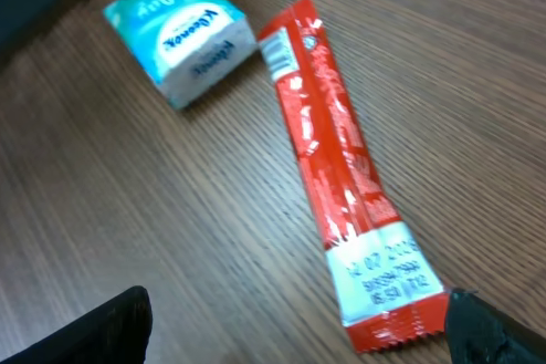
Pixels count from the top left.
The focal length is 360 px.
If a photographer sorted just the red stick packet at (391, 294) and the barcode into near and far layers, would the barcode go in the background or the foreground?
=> The background
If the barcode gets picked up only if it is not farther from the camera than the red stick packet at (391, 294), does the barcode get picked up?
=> No
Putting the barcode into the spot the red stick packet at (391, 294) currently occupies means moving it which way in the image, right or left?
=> Right
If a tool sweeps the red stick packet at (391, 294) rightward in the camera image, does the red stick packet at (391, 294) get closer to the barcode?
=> No
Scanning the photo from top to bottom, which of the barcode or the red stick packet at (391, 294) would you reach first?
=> The barcode
